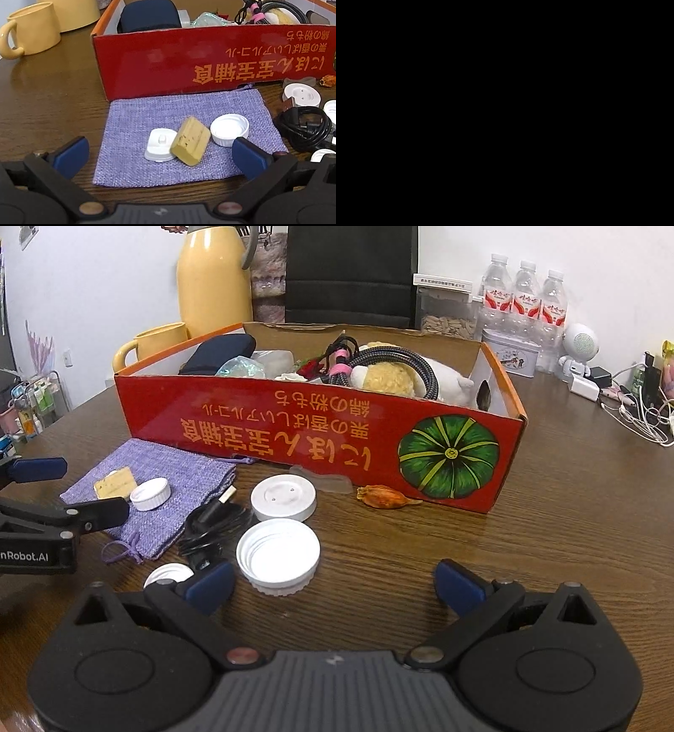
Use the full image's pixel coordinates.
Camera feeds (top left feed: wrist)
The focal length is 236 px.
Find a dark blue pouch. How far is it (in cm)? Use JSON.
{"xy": [150, 15], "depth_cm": 27.5}
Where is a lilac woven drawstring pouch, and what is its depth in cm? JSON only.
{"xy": [186, 108], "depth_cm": 20.9}
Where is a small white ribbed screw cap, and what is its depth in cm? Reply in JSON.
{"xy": [229, 129], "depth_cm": 17.1}
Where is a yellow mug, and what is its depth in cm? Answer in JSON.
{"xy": [29, 30], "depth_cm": 35.2}
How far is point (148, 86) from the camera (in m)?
0.221
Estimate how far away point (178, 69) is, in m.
0.213
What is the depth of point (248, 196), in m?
0.065
